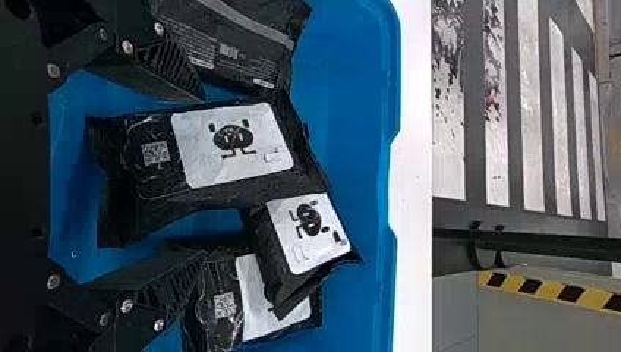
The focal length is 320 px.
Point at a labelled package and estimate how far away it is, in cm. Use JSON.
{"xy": [293, 226], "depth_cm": 23.0}
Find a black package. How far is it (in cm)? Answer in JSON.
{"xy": [218, 156], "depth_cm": 19.4}
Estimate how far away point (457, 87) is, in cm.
211.7
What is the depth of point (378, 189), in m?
0.267
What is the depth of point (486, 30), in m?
2.483
